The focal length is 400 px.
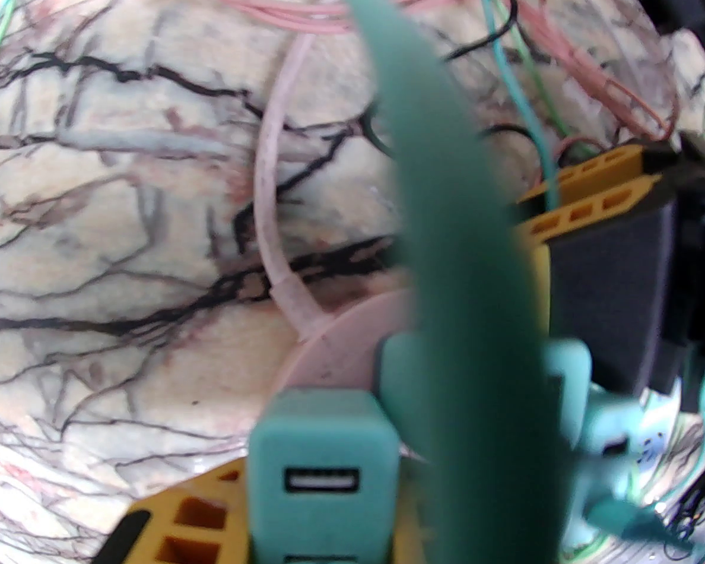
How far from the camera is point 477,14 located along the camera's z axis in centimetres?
14.1

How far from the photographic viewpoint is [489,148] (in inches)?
5.72

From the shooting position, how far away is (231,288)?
0.429 feet

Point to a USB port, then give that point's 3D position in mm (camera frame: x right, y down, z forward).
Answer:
(321, 479), at (-4, 32, 59)

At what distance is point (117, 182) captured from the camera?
0.394 ft

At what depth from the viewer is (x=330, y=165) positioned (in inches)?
5.29

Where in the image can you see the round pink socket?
(342, 354)

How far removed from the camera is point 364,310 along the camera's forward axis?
110 mm

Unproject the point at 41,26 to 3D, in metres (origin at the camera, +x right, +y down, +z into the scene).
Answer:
(-0.139, -0.119, 0.103)

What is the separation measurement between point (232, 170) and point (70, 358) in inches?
3.74

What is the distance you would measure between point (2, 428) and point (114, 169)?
132 millimetres

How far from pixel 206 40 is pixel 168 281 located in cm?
9.3

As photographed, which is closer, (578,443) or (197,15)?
(578,443)

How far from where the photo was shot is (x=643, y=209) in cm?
6.9

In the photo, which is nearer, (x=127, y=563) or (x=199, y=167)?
(x=127, y=563)

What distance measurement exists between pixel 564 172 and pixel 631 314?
0.071 m

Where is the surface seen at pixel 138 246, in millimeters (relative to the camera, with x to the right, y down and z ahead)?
(-74, -13, 123)

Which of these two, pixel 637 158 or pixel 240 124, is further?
pixel 240 124

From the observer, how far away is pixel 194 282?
12.8cm
